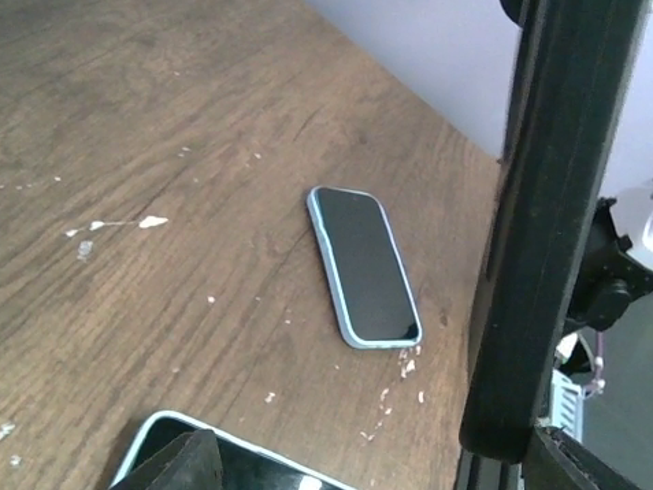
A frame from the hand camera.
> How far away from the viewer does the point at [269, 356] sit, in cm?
The point at [269, 356] sits about 37.2 cm away.
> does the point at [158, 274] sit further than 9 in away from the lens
yep
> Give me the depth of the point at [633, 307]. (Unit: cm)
Roughly 68.1 cm from the viewpoint.
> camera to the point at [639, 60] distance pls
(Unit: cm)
Depth: 63.0 cm.
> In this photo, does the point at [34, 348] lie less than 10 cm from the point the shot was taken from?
nope
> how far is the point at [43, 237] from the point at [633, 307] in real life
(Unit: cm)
They're about 68.0 cm apart.
